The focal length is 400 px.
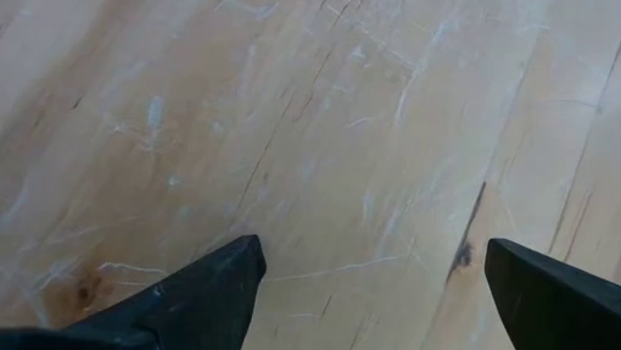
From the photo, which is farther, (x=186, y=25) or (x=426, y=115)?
(x=426, y=115)

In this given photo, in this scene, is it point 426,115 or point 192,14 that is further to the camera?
point 426,115

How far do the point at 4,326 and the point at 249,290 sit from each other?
54 mm

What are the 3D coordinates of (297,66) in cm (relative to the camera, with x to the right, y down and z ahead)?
(-0.3, -3.1, 11.3)

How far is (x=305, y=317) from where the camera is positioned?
4.50 inches

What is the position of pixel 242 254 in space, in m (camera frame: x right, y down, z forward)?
(-0.016, 0.019, 0.092)

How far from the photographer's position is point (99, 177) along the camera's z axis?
95 millimetres

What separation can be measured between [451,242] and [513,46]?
75 mm

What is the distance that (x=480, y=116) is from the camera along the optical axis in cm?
13.7

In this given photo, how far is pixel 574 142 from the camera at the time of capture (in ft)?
0.506

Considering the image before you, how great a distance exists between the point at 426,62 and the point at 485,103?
0.028 metres

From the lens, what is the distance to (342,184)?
11.8 cm

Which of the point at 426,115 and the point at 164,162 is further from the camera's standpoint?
the point at 426,115

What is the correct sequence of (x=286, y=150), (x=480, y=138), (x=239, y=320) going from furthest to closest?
1. (x=480, y=138)
2. (x=286, y=150)
3. (x=239, y=320)

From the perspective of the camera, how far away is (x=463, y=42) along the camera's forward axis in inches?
5.25

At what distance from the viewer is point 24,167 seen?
0.090 metres

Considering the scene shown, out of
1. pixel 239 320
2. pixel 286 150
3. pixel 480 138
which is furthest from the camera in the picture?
pixel 480 138

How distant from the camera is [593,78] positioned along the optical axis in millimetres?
158

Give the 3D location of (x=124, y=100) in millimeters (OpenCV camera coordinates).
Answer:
(-45, -18, 97)

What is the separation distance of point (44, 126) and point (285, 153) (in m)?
0.057

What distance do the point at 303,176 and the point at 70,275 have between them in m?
0.063

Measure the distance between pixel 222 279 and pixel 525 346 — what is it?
67 millimetres

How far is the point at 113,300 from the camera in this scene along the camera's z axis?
0.316ft
